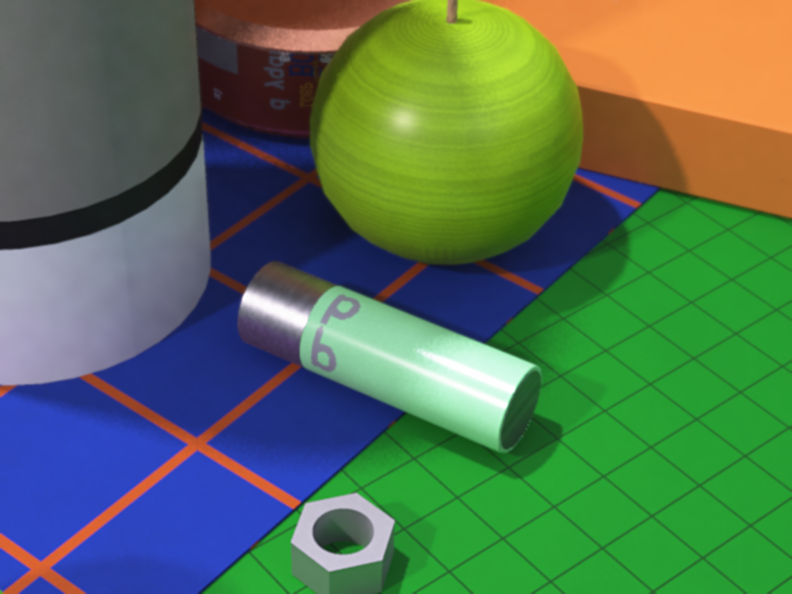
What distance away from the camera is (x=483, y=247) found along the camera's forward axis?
15.61 inches

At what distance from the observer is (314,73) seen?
444 millimetres

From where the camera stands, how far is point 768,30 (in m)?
0.460

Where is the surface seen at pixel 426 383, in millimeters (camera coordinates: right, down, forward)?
(7, 19, 362)

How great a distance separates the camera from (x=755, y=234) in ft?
1.425

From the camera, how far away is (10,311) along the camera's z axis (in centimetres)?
36.7

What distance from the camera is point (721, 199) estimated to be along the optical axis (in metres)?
0.442

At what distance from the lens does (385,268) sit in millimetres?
418

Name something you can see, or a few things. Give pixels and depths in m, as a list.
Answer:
- nut [343, 527]: 0.345 m

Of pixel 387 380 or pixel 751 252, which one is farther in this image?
pixel 751 252

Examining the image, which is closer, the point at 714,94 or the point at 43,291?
the point at 43,291

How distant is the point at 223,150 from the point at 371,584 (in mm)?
163

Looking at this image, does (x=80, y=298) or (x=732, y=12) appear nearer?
(x=80, y=298)

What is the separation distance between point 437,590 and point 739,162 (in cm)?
15.8

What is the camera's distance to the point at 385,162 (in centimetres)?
38.2

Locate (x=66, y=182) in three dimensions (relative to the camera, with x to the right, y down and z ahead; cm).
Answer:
(-7.1, -2.4, 35.0)

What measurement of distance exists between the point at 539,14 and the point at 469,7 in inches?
2.79

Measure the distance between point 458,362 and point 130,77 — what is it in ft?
0.309
